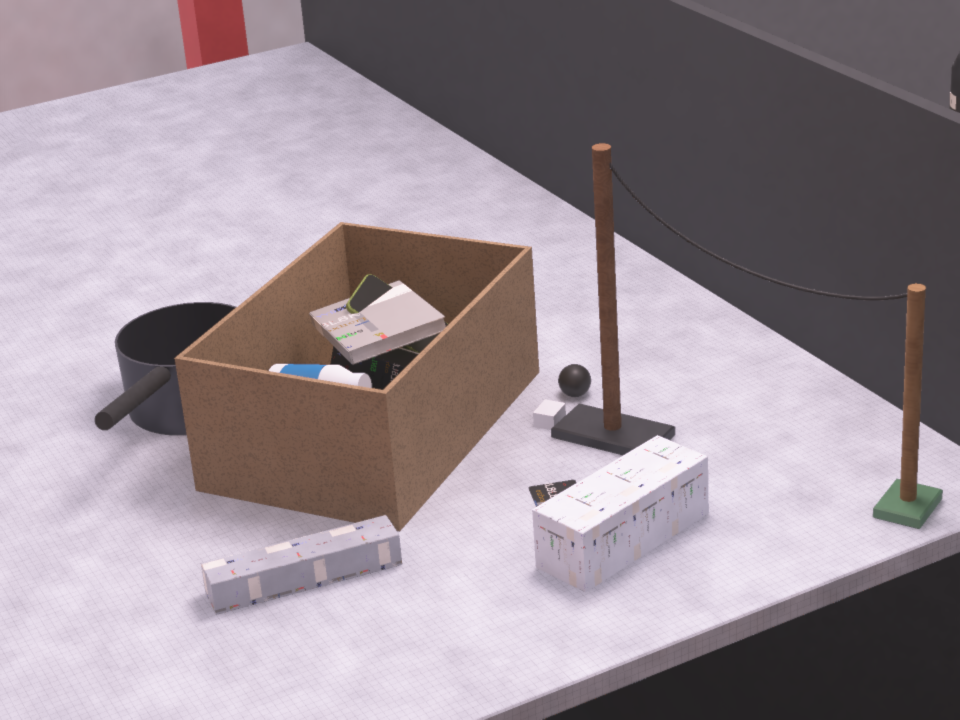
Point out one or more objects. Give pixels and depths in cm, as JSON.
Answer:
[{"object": "box", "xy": [620, 512], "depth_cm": 198.6}, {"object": "book", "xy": [378, 324], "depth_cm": 224.2}]

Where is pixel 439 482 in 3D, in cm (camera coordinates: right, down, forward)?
(-4.5, 13.7, 218.6)

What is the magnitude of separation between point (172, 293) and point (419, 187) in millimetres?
462

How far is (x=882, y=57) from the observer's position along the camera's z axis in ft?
19.83

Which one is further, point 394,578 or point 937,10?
point 937,10

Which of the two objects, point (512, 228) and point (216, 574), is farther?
point (512, 228)

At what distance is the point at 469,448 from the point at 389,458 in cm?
19.8

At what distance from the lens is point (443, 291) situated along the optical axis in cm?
240.9

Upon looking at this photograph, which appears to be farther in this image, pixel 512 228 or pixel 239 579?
pixel 512 228

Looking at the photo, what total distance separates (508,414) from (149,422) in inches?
16.87

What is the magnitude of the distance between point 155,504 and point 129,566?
0.12m

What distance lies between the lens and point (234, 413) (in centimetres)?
213.5

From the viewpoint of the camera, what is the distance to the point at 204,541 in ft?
6.95

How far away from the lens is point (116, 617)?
2003 mm

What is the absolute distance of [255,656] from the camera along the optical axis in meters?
1.93

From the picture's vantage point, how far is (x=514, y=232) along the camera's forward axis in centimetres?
278.8

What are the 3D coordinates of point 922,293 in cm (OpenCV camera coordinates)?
(44.2, -6.6, 195.5)

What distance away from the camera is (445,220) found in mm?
2842
